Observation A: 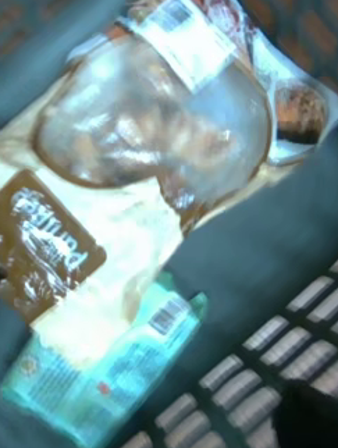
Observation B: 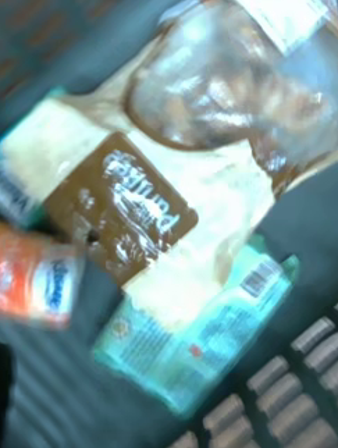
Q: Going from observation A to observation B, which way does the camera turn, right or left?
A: left
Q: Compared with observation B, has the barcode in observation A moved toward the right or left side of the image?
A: left
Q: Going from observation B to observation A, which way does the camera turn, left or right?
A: right
